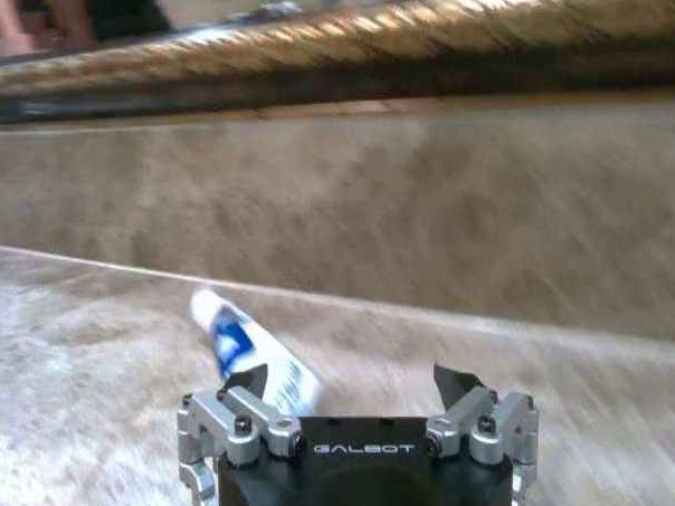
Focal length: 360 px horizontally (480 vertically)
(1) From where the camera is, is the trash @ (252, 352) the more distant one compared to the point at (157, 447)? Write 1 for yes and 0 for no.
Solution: 1
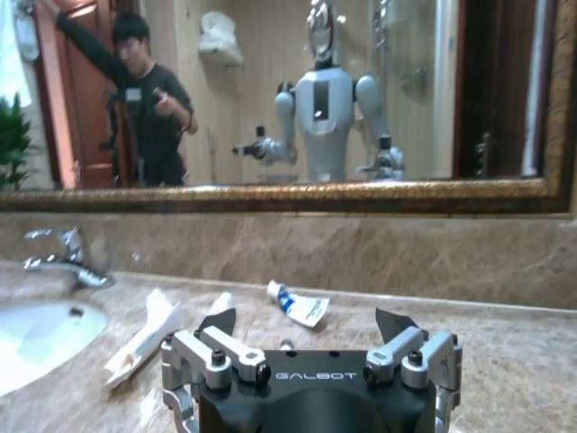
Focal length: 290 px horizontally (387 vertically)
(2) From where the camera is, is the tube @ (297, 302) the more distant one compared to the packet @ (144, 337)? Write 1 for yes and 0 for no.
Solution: 1
